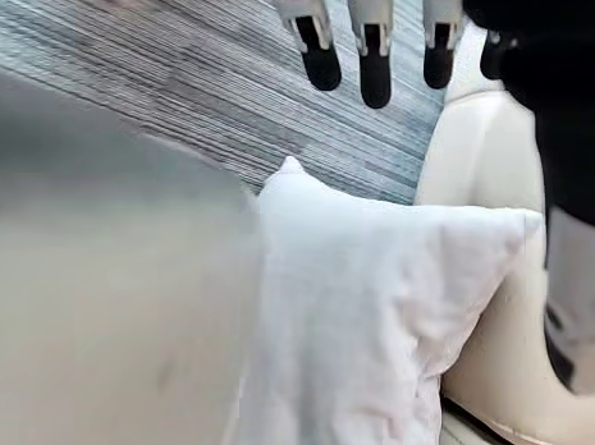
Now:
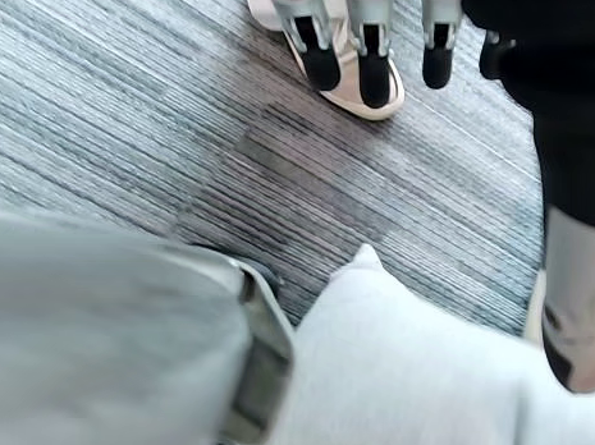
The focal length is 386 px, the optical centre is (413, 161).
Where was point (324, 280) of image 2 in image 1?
[259, 185]
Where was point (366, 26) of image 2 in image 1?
on the gripper
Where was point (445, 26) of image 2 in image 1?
on the gripper
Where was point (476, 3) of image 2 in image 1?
on the gripper
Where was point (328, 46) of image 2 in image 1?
on the gripper
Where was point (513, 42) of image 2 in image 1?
on the gripper
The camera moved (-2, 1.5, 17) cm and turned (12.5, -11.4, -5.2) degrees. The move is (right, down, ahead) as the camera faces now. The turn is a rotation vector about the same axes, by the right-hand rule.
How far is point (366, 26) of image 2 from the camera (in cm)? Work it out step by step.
In image 1: it moves with the camera, so can't triangulate
Depth by eye ≈ 16.5 cm
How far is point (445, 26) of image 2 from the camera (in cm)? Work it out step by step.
In image 1: it moves with the camera, so can't triangulate
Depth by eye ≈ 16.0 cm
